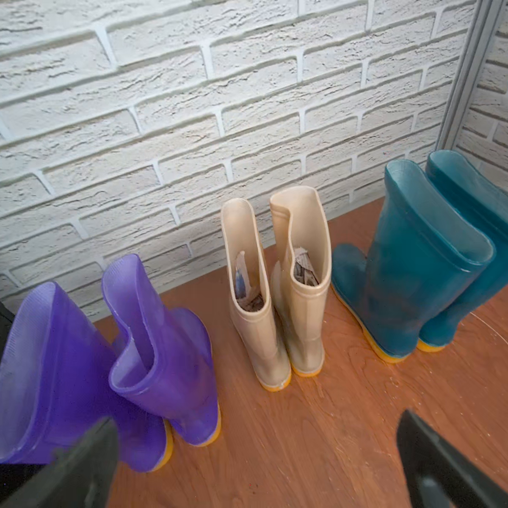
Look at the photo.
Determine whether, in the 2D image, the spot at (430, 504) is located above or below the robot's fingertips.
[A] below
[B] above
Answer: [A] below
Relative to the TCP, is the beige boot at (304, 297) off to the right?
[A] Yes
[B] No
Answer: [A] Yes
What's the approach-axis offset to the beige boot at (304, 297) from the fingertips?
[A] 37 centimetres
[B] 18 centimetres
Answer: [B] 18 centimetres
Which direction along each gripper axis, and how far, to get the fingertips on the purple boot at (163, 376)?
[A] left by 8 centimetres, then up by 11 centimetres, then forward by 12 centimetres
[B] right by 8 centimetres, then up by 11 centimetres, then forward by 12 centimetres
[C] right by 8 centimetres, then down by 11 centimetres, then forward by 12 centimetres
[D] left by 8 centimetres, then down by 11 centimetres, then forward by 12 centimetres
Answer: [D] left by 8 centimetres, then down by 11 centimetres, then forward by 12 centimetres
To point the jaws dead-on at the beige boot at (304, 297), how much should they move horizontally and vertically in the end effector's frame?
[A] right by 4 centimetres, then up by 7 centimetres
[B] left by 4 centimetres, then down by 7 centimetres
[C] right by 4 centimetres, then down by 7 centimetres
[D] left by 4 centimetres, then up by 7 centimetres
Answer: [C] right by 4 centimetres, then down by 7 centimetres
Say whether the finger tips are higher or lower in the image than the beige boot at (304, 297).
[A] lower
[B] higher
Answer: [A] lower
